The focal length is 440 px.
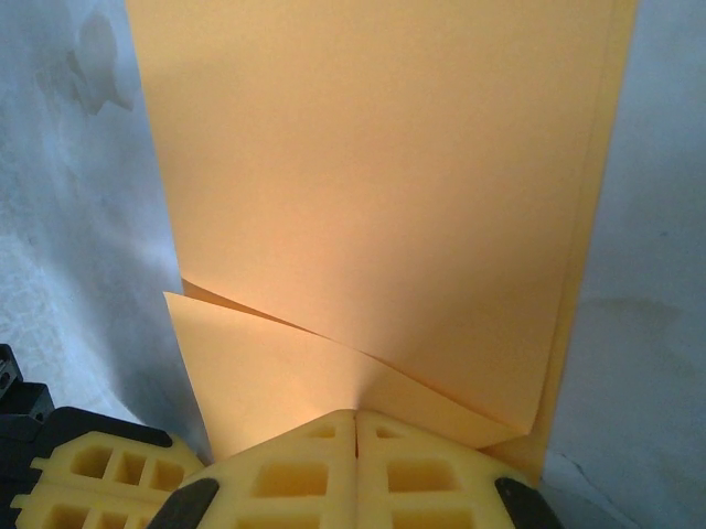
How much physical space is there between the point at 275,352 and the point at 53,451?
3.35 inches

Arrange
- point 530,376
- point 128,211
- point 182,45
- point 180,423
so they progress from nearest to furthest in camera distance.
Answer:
point 530,376 < point 182,45 < point 128,211 < point 180,423

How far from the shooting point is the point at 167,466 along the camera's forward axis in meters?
0.147

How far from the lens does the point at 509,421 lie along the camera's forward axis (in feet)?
0.226

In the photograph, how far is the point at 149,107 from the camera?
0.382 feet

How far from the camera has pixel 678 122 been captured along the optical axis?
0.046 meters

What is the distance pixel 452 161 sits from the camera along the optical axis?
6.3 cm

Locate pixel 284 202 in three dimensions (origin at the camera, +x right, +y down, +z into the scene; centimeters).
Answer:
(-1.4, -1.4, 9.0)

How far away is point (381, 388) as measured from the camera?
8.5cm

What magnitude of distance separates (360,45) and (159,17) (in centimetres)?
6.3

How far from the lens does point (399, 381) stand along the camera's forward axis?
0.081m

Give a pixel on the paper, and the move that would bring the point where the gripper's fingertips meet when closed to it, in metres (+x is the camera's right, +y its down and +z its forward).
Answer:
[375, 165], offset (0.003, -0.052, -0.021)

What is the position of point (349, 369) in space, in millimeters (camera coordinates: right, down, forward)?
(-1, 21, 90)

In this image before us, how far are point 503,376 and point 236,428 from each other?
9.2 cm

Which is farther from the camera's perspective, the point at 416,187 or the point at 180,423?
the point at 180,423

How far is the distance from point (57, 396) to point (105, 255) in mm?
205

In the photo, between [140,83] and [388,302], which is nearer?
[388,302]

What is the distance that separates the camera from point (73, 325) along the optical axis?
22.9cm
